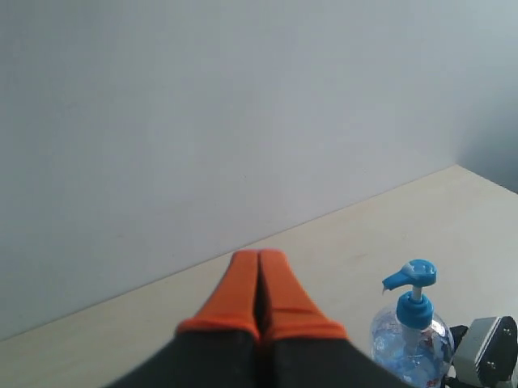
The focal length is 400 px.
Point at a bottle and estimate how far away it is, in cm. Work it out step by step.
Pixel: (412, 331)
Opposite edges: (371, 323), (444, 323)
Span in the image = 444 − 371 = 73 px
Actual span ≈ 8.2 cm
Depth = focal length × actual span ÷ span in the image = 400 × 8.2 ÷ 73 = 44.9 cm
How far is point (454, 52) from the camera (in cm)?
87.3
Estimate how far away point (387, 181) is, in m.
0.97
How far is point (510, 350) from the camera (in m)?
0.37
